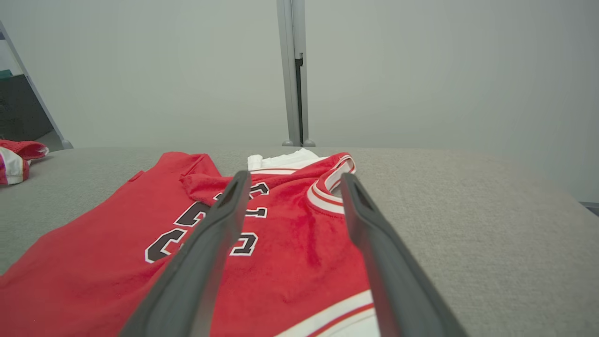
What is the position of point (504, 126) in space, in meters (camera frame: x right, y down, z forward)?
(0.560, -0.108, 0.598)

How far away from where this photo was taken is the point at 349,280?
182 millimetres

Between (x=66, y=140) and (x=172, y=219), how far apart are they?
105.4 centimetres

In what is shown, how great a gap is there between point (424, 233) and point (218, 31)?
0.663 meters

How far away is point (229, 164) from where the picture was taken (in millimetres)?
376

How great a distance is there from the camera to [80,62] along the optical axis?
0.717m

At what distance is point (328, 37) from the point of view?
572 mm

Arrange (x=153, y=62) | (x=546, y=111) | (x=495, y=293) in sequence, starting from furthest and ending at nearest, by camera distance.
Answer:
1. (x=153, y=62)
2. (x=546, y=111)
3. (x=495, y=293)

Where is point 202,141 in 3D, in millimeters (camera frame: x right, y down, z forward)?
(-331, -85, 792)

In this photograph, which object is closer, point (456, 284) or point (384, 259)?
point (384, 259)

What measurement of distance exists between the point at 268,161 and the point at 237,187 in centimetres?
27.0

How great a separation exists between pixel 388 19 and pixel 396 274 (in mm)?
629

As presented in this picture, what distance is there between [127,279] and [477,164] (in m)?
0.464

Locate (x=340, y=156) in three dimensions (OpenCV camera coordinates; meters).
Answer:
(0.061, -0.014, 0.324)

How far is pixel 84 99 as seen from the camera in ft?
2.591

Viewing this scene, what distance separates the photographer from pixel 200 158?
0.353 meters

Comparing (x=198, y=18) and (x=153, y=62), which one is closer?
(x=198, y=18)

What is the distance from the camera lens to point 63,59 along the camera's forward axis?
720 millimetres

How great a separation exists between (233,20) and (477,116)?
2.278 feet

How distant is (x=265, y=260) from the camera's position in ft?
0.678

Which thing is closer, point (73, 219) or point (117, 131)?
point (73, 219)

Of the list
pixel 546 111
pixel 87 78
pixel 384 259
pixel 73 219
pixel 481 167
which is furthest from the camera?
pixel 87 78

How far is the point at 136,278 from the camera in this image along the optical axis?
0.637 feet
